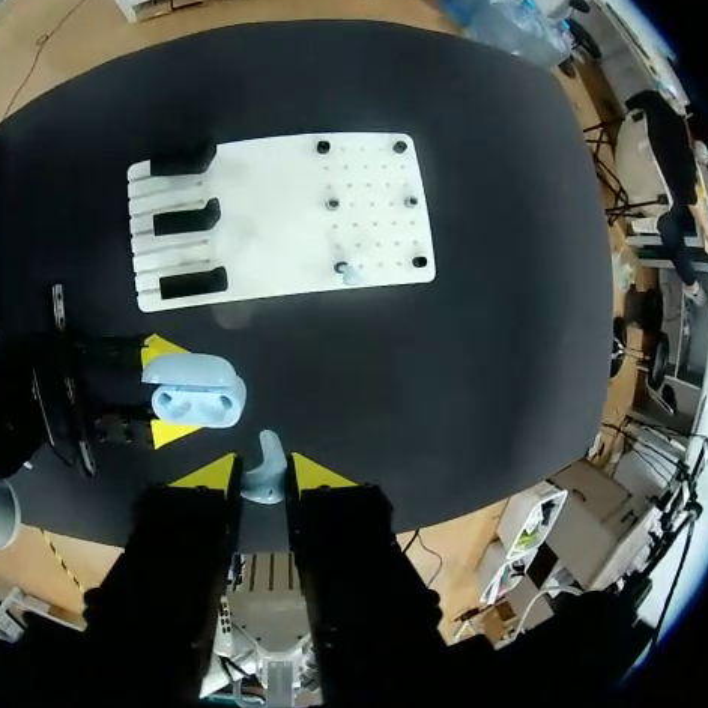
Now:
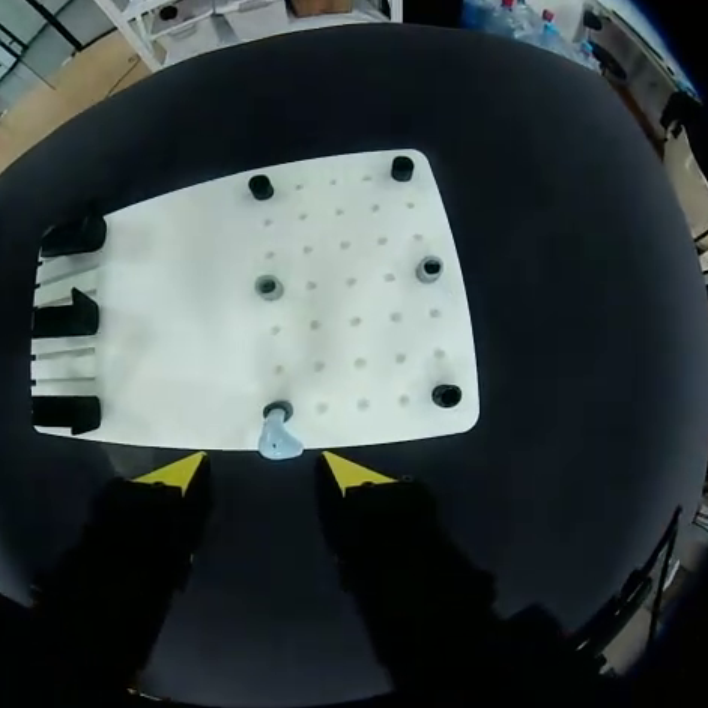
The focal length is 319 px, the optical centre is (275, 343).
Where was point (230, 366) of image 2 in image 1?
[311, 245]
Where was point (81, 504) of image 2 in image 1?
hidden
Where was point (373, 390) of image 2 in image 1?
[384, 257]
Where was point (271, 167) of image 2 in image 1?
[325, 134]
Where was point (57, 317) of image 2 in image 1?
[189, 216]
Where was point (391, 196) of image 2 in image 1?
[392, 161]
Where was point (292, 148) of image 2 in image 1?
[335, 122]
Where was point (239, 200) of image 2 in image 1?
[309, 153]
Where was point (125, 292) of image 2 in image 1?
[230, 202]
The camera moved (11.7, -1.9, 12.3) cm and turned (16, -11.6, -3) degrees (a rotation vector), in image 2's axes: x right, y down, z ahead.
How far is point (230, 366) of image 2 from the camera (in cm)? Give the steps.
In image 1: (311, 245)
Lens distortion: small
Without the rotation = (311, 245) rotated by (-16, 11.6, 3) degrees = (379, 339)
Disparity in x = 379 − 230 = 149 px
Pixels from centre = 379 − 275 = 104 px
Depth = (focal length × move right − pixels from centre × move ahead) ÷ disparity = (319 × 11.7 − 104 × 12.3) ÷ 149 = (3732.3 − 1279.2) ÷ 149 = 2453.1 ÷ 149 = 16.5 cm
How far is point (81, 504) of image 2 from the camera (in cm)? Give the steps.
In image 1: hidden, so can't triangulate
Depth ≈ 18.5 cm
